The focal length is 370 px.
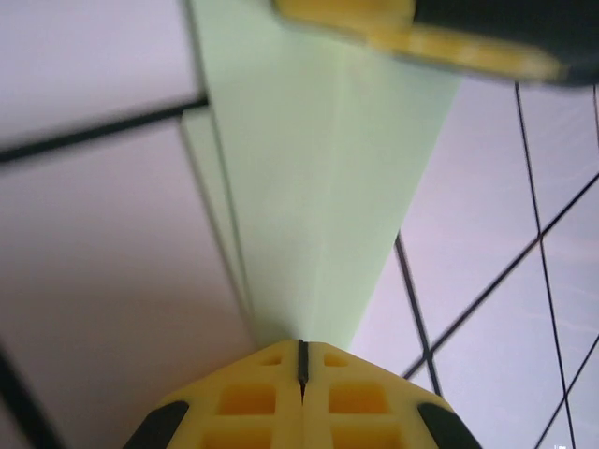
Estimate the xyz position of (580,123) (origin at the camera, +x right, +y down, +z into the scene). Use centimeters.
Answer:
(16.3, -5.9, 21.1)

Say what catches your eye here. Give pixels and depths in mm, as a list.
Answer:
- paper (318, 187): 100 mm

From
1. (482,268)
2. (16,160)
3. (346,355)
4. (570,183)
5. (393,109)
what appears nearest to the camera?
(16,160)

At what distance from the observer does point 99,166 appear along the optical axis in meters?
0.069

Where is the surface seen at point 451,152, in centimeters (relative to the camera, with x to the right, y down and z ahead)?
(5.7, -2.7, 13.6)

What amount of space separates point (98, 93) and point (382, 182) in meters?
0.079

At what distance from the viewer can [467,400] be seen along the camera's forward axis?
147 millimetres

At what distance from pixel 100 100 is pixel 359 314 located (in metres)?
0.086

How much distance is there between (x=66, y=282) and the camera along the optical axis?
0.067 m

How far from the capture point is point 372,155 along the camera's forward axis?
11.2 centimetres

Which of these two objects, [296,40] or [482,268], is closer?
[296,40]

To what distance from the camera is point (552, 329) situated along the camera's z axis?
0.196 metres

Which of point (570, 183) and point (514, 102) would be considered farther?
point (570, 183)

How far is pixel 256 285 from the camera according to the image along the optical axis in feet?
0.295

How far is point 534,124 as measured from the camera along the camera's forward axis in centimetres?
17.6

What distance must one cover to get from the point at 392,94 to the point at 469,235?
0.213ft

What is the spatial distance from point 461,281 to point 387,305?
1.69 inches

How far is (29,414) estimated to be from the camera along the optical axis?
0.211 ft
